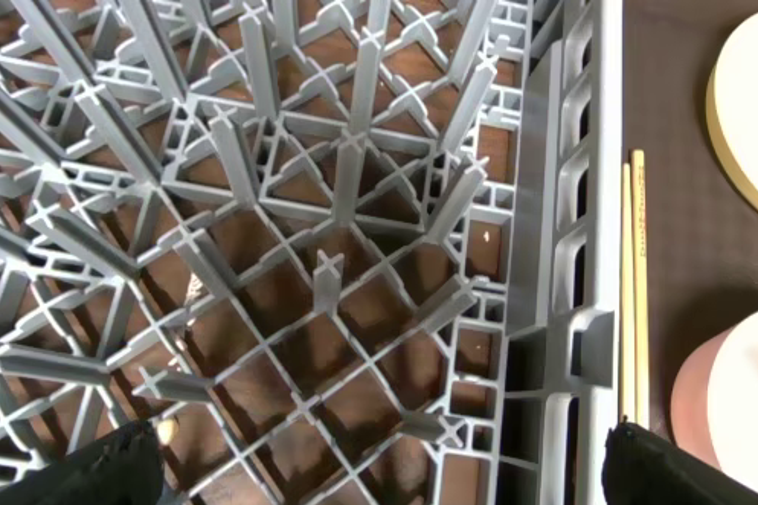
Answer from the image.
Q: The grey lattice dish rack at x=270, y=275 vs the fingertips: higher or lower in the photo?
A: higher
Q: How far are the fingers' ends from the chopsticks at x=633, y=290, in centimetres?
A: roughly 25.0 cm
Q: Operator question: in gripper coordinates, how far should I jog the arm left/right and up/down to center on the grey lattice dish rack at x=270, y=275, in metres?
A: 0.060 m to the left, 0.050 m down
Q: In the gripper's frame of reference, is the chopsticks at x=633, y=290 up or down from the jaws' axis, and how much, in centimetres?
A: 6.5 cm down
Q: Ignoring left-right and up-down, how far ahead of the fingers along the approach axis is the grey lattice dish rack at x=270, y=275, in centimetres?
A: roughly 17.7 cm
